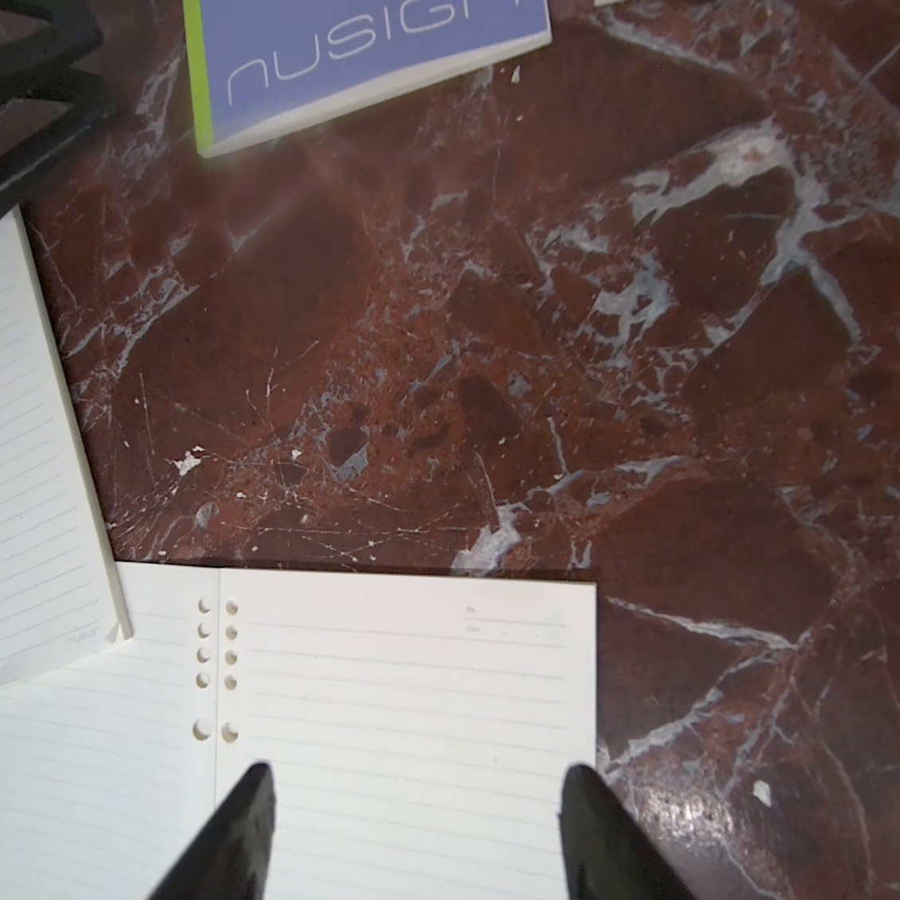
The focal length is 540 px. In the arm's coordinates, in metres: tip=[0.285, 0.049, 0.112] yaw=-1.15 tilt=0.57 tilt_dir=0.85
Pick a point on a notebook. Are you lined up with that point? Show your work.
Notebook: at (409, 693)
Where the gripper would land: (494, 644)
Gap right in the picture ≈ -0.032 m
Gap up in the picture ≈ -0.020 m
Picture right, in the arm's axes = (cos(yaw), sin(yaw)) = (cos(-1.15), sin(-1.15)) = (0.408, -0.913)
Picture up, in the arm's axes = (-sin(yaw), cos(yaw)) = (0.913, 0.408)
Move = gap right × picture right + gap up × picture up = -0.032 × (0.408, -0.913) + (-0.020) × (0.913, 0.408) = (-0.031, 0.021) m
New position = tip + move = (0.285, 0.049) + (-0.031, 0.021) = (0.254, 0.070) m
Distance to move = √((-0.031)² + 0.021²) = 0.037 m
Lined up (within 0.02 m)? 0.037 ≥ 0.02, so no
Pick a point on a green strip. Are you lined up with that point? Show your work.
Green strip: at (197, 74)
Where the gripper would land: (494, 644)
Gap right in the picture ≈ -0.126 m
Gap up in the picture ≈ 0.218 m
Picture right, in the arm's axes = (cos(yaw), sin(yaw)) = (cos(-1.15), sin(-1.15)) = (0.408, -0.913)
Picture up, in the arm's axes = (-sin(yaw), cos(yaw)) = (0.913, 0.408)
Move = gap right × picture right + gap up × picture up = -0.126 × (0.408, -0.913) + 0.218 × (0.913, 0.408) = (0.148, 0.204) m
New position = tip + move = (0.285, 0.049) + (0.148, 0.204) = (0.433, 0.253) m
Distance to move = √(0.148² + 0.204²) = 0.252 m
Lined up (within 0.02 m)? 0.252 ≥ 0.02, so no
